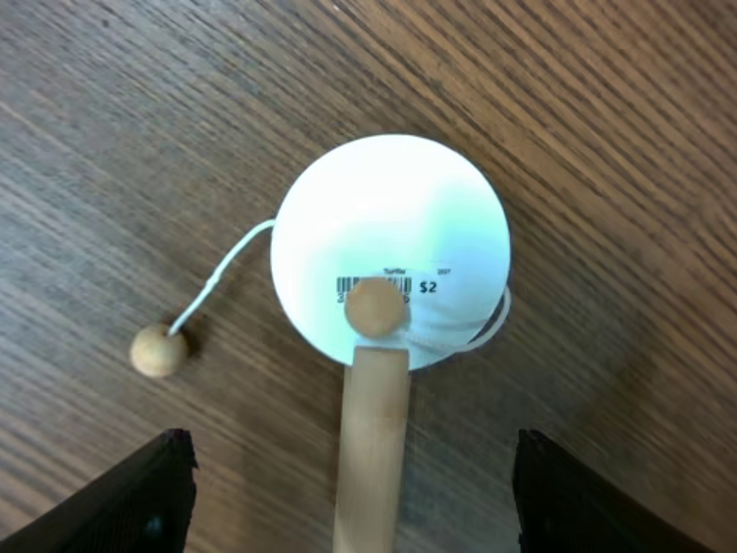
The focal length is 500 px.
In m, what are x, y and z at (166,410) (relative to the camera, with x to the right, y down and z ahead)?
(-0.051, 0.034, 0.124)

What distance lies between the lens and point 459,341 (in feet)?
0.362

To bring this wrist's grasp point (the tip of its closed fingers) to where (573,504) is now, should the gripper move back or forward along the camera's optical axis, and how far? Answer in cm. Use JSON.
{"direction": "back", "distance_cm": 2.5}

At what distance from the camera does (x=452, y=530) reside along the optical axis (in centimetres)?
13.7

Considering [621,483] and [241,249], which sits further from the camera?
[621,483]

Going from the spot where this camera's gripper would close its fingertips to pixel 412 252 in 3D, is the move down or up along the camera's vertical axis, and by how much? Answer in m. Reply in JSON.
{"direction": "up", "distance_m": 0.039}

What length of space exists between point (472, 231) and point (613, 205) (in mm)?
37

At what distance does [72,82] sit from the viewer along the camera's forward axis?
0.104m

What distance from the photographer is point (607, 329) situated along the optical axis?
0.409 feet

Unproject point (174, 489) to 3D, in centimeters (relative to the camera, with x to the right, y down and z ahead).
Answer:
(-3.4, 3.7, 8.5)

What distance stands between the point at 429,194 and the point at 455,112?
2.1 centimetres

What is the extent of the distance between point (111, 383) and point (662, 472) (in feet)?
0.481

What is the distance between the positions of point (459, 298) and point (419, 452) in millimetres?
46

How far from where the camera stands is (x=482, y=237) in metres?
0.107

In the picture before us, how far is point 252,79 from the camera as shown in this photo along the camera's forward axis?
106 millimetres

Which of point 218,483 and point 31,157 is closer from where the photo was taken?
point 31,157

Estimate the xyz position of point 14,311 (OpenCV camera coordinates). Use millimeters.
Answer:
(-84, 8, 115)

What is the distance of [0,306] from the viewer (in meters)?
0.115

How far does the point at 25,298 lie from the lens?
11.5 centimetres

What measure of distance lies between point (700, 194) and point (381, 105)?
78 millimetres

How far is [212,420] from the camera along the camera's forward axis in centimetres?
12.5

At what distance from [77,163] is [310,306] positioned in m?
0.061

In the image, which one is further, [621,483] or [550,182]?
[621,483]

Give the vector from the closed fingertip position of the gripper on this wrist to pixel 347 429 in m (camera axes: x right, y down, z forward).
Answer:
(-0.002, 0.000, 0.016)

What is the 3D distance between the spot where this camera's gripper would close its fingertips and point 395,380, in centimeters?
2.0
